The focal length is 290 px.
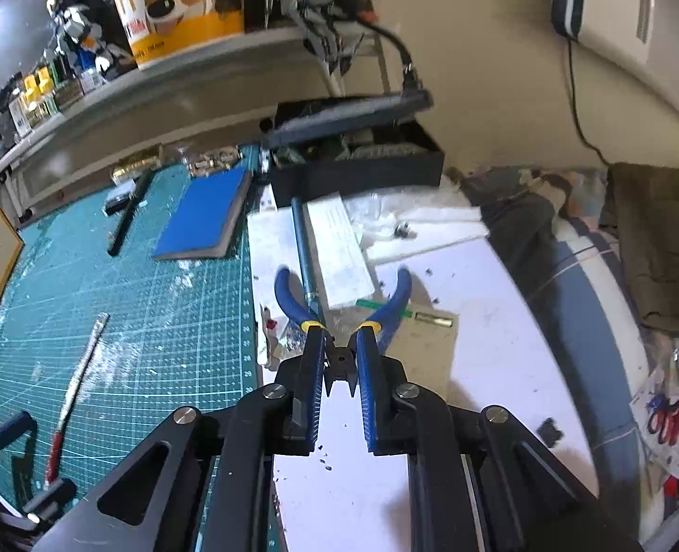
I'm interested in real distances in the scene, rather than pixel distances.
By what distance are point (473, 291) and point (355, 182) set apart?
12.4 centimetres

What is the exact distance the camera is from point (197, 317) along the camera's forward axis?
18.0 cm

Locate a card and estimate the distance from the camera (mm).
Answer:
(430, 350), 163 mm

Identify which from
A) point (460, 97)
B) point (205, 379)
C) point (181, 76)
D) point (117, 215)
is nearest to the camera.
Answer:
point (205, 379)

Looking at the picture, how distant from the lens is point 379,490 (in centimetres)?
11.5

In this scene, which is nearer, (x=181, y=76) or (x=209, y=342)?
(x=209, y=342)

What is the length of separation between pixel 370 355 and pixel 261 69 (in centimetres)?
40.7

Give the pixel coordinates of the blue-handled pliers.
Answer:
[340,364]

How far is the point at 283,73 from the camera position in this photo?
33.4 centimetres

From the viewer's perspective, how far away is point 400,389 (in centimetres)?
7.8

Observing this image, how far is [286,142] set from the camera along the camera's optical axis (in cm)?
20.5

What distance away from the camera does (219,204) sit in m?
0.234

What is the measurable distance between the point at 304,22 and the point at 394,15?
0.768ft

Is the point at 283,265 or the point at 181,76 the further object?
the point at 181,76

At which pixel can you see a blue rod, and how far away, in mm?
(303, 246), 205 mm

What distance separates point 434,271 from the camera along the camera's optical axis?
197mm

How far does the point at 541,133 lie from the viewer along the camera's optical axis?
1.723 ft

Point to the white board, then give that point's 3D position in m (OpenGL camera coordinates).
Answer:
[505, 336], at (0.107, -0.040, -0.163)

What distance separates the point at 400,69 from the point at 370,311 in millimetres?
352

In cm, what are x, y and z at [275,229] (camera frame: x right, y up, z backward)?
(-5.0, 3.6, -22.2)

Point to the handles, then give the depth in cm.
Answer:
(289, 296), 16.7 cm

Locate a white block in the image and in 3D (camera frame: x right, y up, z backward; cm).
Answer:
(340, 251), at (0.1, 1.7, -20.5)

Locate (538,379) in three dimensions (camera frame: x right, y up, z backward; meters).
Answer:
(0.123, -0.066, -0.142)
